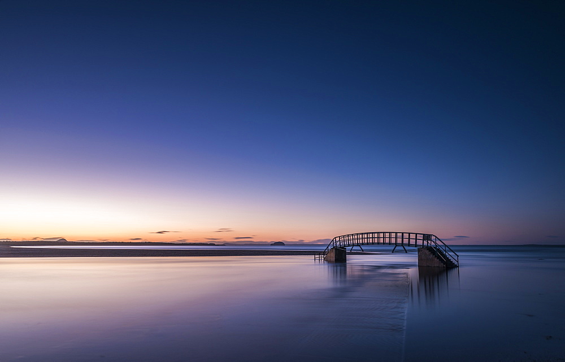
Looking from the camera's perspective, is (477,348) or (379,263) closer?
(477,348)

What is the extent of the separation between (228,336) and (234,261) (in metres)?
47.5

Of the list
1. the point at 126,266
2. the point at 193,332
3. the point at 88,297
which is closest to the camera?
the point at 193,332

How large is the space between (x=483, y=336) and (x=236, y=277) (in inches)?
860

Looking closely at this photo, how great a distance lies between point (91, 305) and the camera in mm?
17828

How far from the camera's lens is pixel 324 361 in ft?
29.2

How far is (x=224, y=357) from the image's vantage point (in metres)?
9.38

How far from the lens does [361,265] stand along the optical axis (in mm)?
47031

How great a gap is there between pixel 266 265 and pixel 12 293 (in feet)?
94.7

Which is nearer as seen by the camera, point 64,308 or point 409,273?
point 64,308

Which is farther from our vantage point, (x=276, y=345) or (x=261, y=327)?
(x=261, y=327)

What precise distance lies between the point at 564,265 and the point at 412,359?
51.8 metres

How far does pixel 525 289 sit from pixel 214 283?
1993 centimetres

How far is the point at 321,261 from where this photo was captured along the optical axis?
182 feet

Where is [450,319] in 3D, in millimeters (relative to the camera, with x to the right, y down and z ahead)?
(6173, 5104, 14430)

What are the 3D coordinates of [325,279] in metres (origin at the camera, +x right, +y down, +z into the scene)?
(3.15, 7.29, 28.98)

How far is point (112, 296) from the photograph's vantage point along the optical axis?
20.3m

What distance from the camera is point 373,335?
37.7ft

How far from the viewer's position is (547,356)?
31.7 ft

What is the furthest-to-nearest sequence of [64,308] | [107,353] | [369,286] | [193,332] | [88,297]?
[369,286] → [88,297] → [64,308] → [193,332] → [107,353]

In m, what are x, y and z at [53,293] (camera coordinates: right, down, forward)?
(-12.69, 6.24, 21.81)

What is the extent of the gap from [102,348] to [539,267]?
50107 mm

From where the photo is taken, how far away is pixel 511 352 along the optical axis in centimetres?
1005
